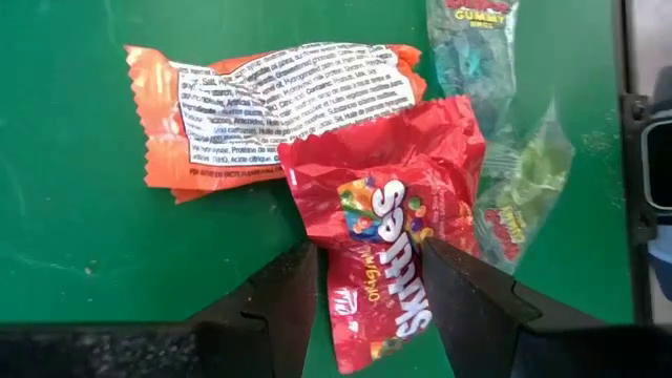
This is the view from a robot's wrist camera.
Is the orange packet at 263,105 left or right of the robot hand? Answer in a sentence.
Horizontally, the orange packet at 263,105 is offset from the gripper to the left.
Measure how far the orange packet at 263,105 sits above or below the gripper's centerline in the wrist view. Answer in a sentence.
In the gripper's frame, the orange packet at 263,105 sits relative to its pointing line, up or down, at 4.7 cm up.
